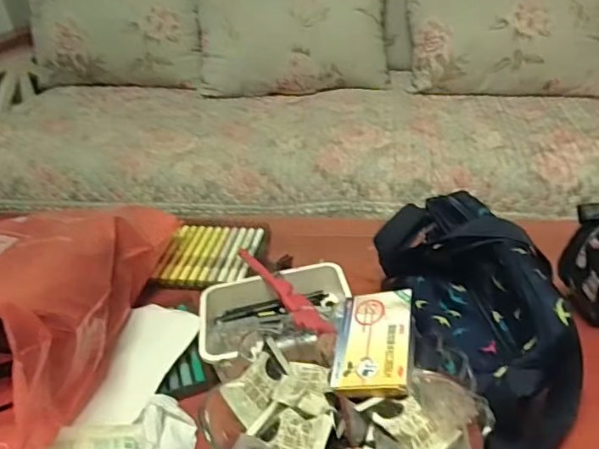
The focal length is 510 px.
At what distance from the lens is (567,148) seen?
109.7cm

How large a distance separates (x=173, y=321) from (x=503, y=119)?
975 millimetres

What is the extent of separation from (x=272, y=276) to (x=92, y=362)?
0.21m

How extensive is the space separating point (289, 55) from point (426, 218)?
988 millimetres

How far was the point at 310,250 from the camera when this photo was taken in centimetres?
114.0

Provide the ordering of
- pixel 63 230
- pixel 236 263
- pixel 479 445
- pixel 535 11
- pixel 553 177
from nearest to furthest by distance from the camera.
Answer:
pixel 479 445
pixel 63 230
pixel 236 263
pixel 553 177
pixel 535 11

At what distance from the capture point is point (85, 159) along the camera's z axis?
1229mm

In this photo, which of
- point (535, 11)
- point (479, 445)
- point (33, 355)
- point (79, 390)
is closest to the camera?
point (479, 445)

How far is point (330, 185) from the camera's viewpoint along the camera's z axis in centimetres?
113.5

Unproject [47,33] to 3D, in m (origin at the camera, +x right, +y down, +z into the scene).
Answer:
(-0.749, -0.570, 1.557)

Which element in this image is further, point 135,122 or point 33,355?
point 135,122

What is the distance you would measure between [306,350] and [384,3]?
1307 mm

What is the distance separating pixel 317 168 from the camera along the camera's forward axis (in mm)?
1133

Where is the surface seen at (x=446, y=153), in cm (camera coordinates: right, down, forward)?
(32.6, -15.7, 111.8)

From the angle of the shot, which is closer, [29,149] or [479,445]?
[479,445]

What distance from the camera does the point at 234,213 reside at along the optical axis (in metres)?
1.18

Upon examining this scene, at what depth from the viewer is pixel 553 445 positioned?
0.44 metres

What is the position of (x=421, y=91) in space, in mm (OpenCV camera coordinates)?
(347, -378, 1441)

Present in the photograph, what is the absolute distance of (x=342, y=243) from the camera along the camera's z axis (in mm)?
1140

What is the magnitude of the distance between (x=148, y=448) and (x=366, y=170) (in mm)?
771

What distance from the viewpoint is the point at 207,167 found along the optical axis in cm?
115.9

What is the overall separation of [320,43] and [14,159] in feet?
2.74

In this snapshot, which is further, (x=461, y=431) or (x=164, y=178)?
(x=164, y=178)
